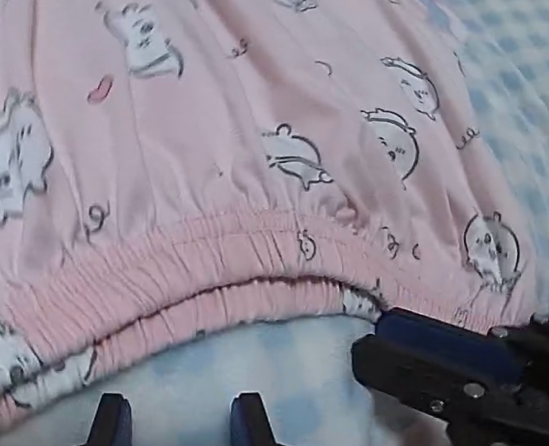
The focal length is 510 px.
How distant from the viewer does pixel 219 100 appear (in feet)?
0.583

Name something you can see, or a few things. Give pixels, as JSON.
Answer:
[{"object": "elastic waistband", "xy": [109, 309]}]

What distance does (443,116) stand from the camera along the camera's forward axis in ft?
0.855

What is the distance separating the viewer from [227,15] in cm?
21.3

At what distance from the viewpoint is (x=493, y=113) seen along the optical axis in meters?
0.319
